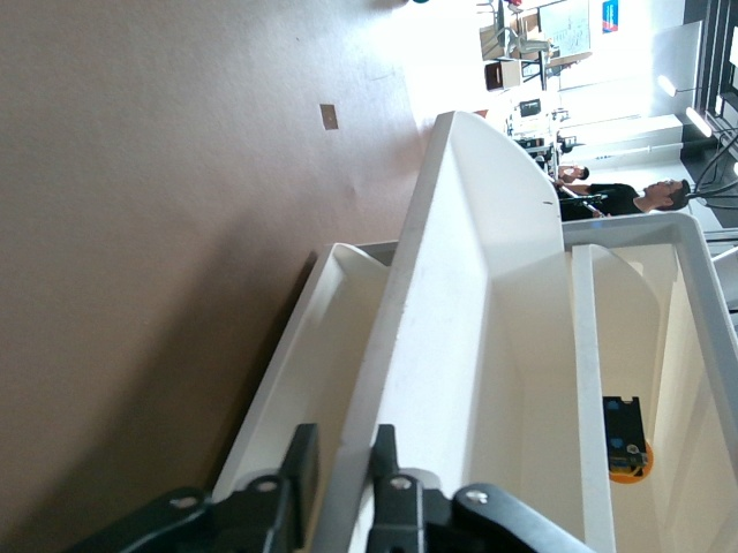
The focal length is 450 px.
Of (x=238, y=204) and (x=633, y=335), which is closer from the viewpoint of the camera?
(x=238, y=204)

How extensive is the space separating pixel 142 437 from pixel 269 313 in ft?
0.41

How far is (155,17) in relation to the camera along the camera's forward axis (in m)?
0.25

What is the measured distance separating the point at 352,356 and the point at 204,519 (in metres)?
0.28

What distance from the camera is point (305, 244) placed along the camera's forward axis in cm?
38.1

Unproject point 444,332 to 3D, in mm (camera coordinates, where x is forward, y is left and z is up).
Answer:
(261, -42, -30)

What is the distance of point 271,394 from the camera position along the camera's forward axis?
294 mm

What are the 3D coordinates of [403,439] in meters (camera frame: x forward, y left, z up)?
(0.205, -0.014, -0.073)

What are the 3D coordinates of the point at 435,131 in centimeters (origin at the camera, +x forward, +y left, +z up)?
(25.5, -3.6, 8.6)

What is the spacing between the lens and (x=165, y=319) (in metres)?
0.25

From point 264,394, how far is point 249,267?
89mm

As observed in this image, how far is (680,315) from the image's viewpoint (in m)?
0.30

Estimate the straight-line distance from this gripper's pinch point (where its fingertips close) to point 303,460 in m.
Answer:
0.03

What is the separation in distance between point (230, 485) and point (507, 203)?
25.2 cm

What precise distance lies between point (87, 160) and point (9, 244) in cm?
5.5

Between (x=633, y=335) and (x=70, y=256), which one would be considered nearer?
(x=70, y=256)

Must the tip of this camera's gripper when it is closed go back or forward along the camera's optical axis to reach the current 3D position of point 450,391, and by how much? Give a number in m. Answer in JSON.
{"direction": "forward", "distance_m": 0.095}

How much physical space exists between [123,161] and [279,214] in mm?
133

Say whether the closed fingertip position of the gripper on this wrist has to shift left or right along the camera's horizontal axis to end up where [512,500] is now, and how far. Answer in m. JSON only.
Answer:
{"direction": "right", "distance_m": 0.045}

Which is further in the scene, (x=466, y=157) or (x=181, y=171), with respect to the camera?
(x=466, y=157)

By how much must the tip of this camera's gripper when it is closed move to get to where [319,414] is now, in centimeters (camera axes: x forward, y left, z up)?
(17.7, 3.0, -3.9)

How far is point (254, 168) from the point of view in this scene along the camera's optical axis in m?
0.33

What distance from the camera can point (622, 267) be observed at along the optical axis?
1.052 feet

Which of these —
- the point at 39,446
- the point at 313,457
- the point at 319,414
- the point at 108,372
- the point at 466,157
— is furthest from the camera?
the point at 319,414

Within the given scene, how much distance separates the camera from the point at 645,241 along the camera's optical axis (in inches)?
12.24

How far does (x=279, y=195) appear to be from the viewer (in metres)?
0.35

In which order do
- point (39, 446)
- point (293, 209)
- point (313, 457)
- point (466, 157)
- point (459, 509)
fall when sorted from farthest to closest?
point (293, 209) → point (466, 157) → point (39, 446) → point (313, 457) → point (459, 509)
